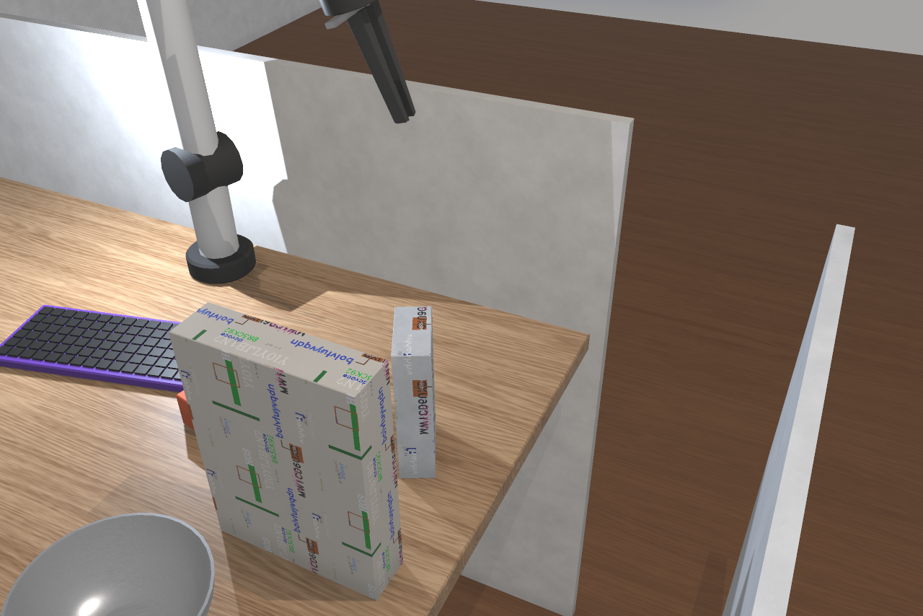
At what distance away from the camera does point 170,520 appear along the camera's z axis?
81.5 centimetres

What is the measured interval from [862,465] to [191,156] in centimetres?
166.6

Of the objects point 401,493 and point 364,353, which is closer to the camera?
point 364,353

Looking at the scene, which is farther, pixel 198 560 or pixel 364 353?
pixel 198 560

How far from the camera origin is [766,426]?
207.8 centimetres

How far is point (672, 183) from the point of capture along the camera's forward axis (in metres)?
3.17

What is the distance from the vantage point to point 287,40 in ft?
15.23

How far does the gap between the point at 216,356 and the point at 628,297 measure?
6.454 ft

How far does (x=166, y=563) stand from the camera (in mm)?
828

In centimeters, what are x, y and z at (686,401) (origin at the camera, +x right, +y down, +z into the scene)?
(58.7, 24.4, 215.8)

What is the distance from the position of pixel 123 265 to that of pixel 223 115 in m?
0.29

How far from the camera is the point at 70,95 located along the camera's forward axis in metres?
1.46

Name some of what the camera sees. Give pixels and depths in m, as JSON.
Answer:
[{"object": "box", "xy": [295, 443], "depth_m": 0.739}]

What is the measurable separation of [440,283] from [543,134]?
32.3 cm

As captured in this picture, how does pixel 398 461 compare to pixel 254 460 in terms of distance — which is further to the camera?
pixel 398 461

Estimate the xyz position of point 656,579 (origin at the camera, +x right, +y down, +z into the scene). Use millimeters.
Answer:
(404, 562, 1710)

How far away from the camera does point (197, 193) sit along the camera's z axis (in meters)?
1.20

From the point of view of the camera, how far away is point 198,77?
1.14 m
